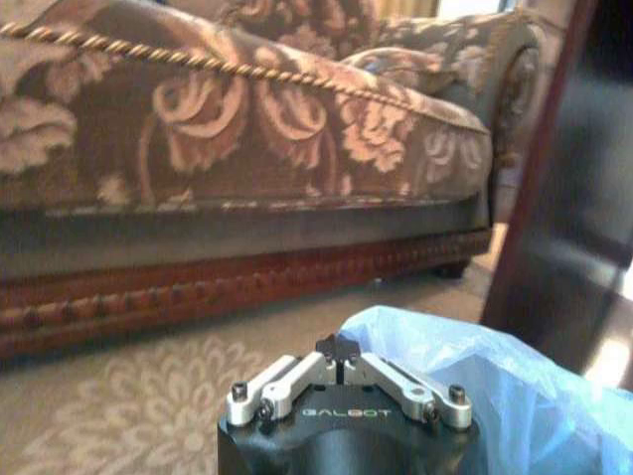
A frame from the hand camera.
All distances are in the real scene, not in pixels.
Tell me how far it is between the spot at (363, 228) and the spot at (331, 31). Round it.
74 cm

The spot at (556, 189) — depth? Round it.
52 cm

Depth check: which is nearer the camera, the spot at (363, 228) or the spot at (145, 392)?
the spot at (145, 392)

Compute the depth of the spot at (331, 31) in camera coordinates. Round it.
127 cm

How far apart, point to point, are the spot at (422, 34) and the spot at (556, 189)? Round it.
93 cm

Depth-wise, which is further back, the spot at (77, 327) or the spot at (469, 222)?
the spot at (469, 222)

Along the viewing direction, how far away is the spot at (422, 34)? Round it.
128 cm

